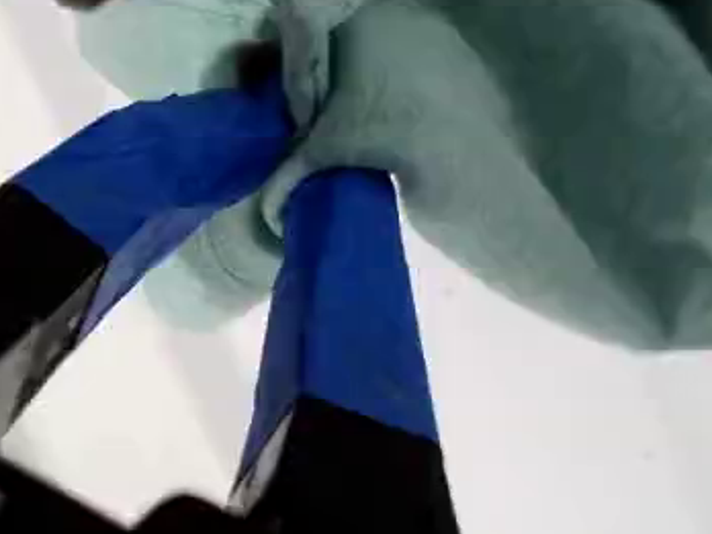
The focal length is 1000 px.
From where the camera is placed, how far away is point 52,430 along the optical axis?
0.47 m

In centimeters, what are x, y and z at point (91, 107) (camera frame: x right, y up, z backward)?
(-10.9, 6.6, -40.5)

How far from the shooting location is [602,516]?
0.29 metres

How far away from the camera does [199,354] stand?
39.1 centimetres

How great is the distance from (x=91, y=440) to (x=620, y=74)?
325 millimetres

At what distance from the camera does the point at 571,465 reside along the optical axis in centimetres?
29.1

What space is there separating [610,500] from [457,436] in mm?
50

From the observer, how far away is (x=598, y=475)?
285 mm

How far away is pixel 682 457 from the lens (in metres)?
0.27

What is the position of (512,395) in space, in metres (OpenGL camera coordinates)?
(0.045, -0.037, -0.298)

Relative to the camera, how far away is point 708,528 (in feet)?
0.88

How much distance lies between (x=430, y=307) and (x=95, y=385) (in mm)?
192

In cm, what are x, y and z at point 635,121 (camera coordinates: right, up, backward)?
(5.5, 2.9, -20.0)

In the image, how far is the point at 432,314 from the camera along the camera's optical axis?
1.017 feet

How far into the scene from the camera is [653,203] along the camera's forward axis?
0.20 m
